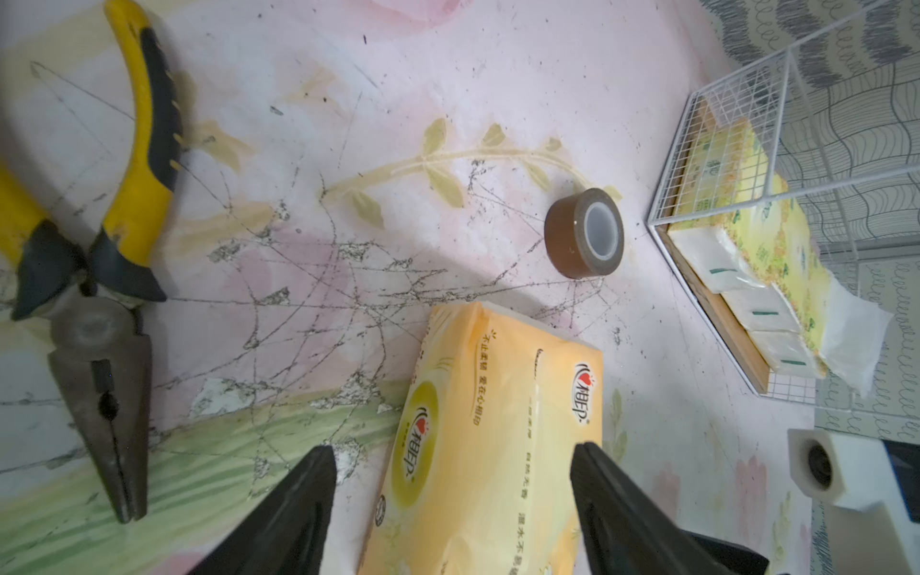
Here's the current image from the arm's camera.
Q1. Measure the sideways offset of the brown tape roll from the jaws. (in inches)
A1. right 3.3 in

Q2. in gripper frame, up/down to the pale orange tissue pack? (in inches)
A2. down 1.4 in

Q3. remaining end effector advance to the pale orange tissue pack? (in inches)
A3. roughly 0.3 in

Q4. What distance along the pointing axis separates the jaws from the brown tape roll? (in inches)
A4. roughly 5.5 in

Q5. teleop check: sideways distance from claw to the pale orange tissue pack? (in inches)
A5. right 0.3 in

